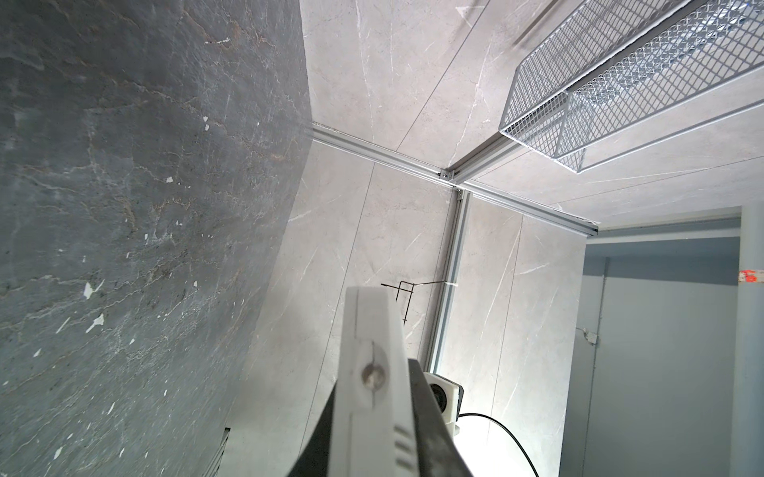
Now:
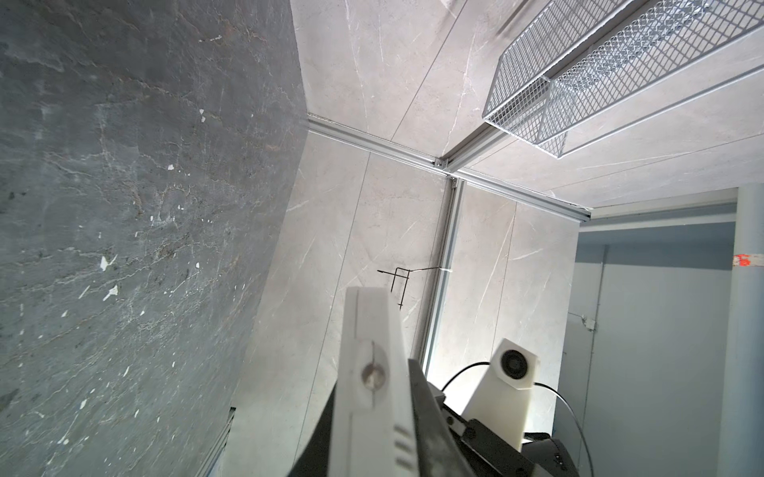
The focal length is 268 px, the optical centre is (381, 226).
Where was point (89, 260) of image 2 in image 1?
[70, 288]
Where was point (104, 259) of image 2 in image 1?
[88, 285]
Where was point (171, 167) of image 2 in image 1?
[170, 179]
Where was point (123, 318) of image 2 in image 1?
[109, 350]
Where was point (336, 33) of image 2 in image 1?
[345, 41]
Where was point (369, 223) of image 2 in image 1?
[373, 234]
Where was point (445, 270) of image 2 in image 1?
[451, 284]
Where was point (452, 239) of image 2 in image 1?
[457, 252]
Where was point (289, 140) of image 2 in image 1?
[294, 150]
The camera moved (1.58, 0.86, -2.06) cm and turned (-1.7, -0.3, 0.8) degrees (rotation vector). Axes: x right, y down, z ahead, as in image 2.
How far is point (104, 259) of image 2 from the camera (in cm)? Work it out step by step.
Match in image 1: (88, 285)
Lens distortion: small
Without the rotation = (88, 285) rotated by (1.7, 0.3, -0.8) degrees = (94, 280)
Shift in y = 280 - 259 = 21 px
Pixels from centre = 280 - 226 = 54 px
Depth = (focal length * move down - pixels from centre * move ahead) / shift = (268 * 0.86 - 54 * (-2.06)) / 21 = (230.48 - (-111.24)) / 21 = 341.72 / 21 = 16.3 cm
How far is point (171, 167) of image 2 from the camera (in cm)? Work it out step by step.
Match in image 1: (170, 179)
Lens distortion: small
Without the rotation = (170, 179) rotated by (1.7, 0.3, -0.8) degrees = (170, 174)
Shift in y = 174 - 167 = 7 px, too small to triangulate
Depth by eye: about 20.7 cm
